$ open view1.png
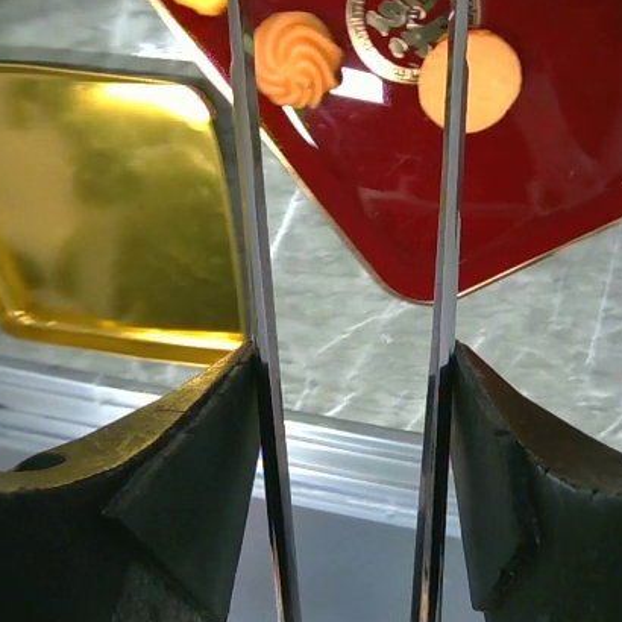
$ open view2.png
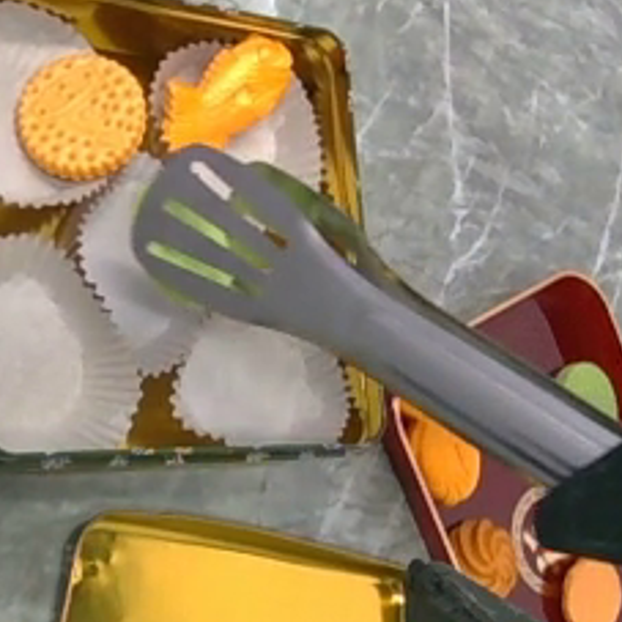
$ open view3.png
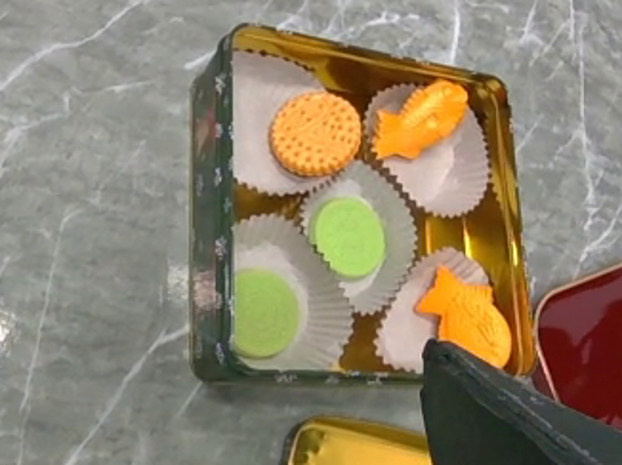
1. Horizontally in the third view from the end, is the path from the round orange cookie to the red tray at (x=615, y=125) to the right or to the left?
right
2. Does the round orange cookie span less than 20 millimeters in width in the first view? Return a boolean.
false
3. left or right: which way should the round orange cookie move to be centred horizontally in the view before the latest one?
right
